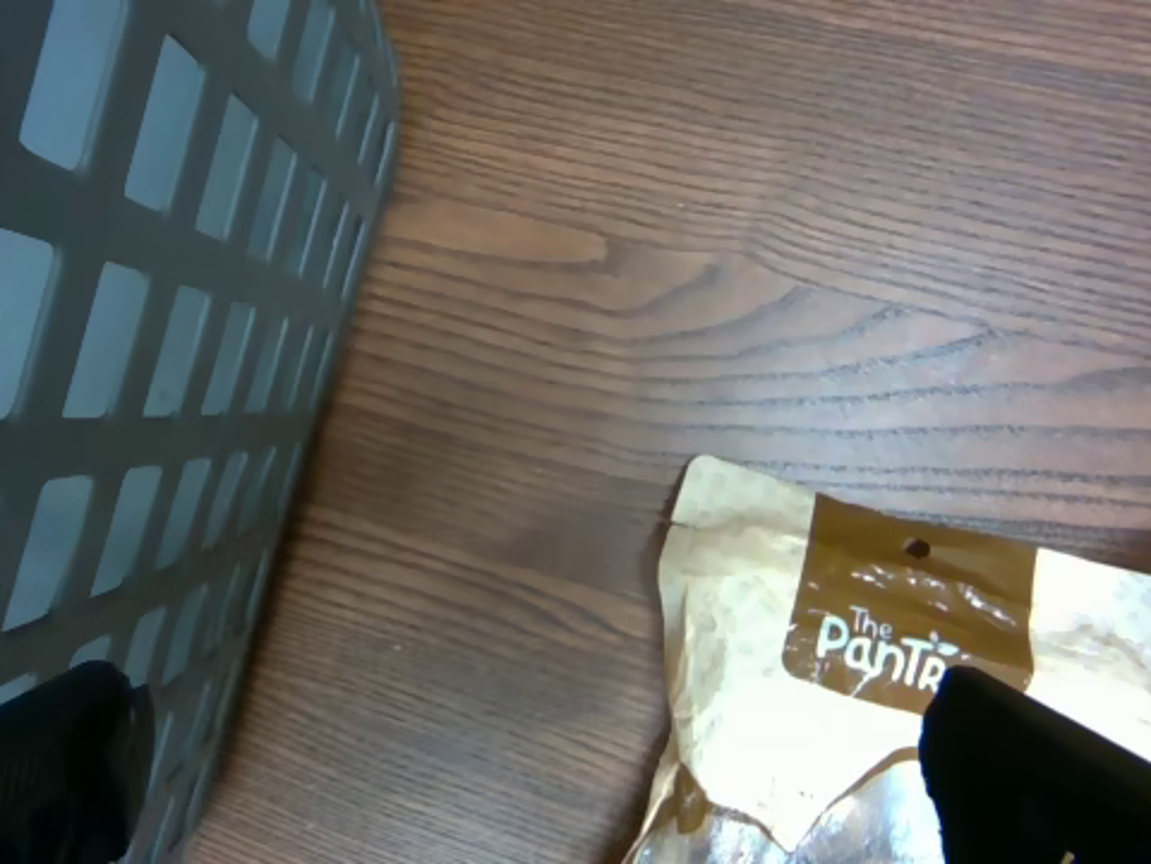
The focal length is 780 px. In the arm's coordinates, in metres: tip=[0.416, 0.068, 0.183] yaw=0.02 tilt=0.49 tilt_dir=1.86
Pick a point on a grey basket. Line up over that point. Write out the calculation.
Grey basket: pixel (68, 181)
Where the gripper would land: (581, 538)
Gap right in the image ≈ -0.067 m
Gap up in the image ≈ 0.070 m
Image right, in the arm's axes = (cos(yaw), sin(yaw)) = (cos(0.02), sin(0.02)) = (1.000, 0.020)
Image up, in the arm's axes = (-sin(yaw), cos(yaw)) = (-0.020, 1.000)
Move = gap right * image right + gap up * image up = -0.067 * (1.000, 0.020) + 0.070 * (-0.020, 1.000) = (-0.068, 0.069) m
Target = tip + move = (0.416, 0.068) + (-0.068, 0.069) = (0.348, 0.137) m
Distance to move = sqrt((-0.068)^2 + 0.069^2) = 0.097 m
Lined up before the move (within 0.02 m)? 0.097 >= 0.02, so no
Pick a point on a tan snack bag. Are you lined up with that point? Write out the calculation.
Tan snack bag: pixel (830, 598)
Where the gripper would land: (581, 538)
Gap right in the image ≈ 0.079 m
Gap up in the image ≈ -0.014 m
Image right, in the arm's axes = (cos(yaw), sin(yaw)) = (cos(0.02), sin(0.02)) = (1.000, 0.020)
Image up, in the arm's axes = (-sin(yaw), cos(yaw)) = (-0.020, 1.000)
Move = gap right * image right + gap up * image up = 0.079 * (1.000, 0.020) + (-0.014) * (-0.020, 1.000) = (0.079, -0.012) m
Target = tip + move = (0.416, 0.068) + (0.079, -0.012) = (0.495, 0.056) m
Distance to move = sqrt(0.079^2 + (-0.012)^2) = 0.080 m
Lined up (within 0.02 m)? 0.080 >= 0.02, so no
